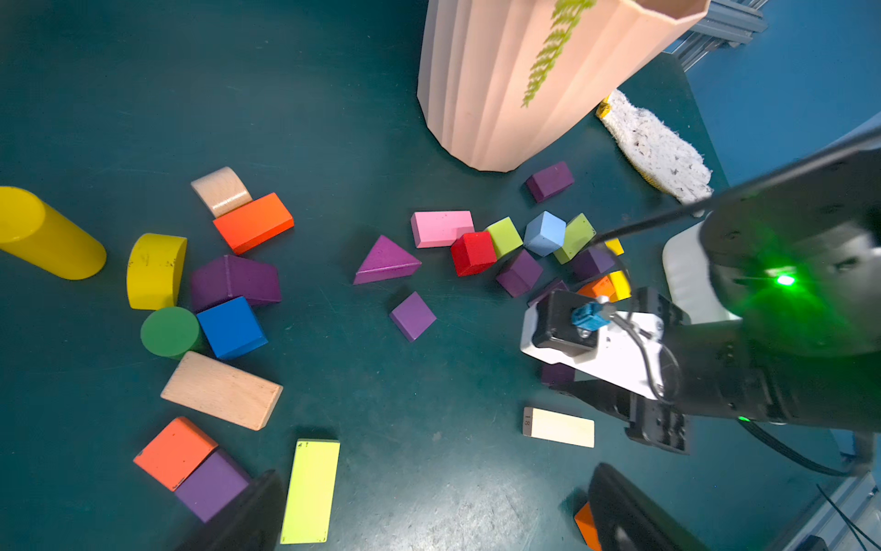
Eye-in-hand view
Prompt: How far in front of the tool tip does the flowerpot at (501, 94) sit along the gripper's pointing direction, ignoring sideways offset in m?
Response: 0.221

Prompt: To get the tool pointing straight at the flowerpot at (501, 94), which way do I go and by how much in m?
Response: right: 0.053, up: 0.113

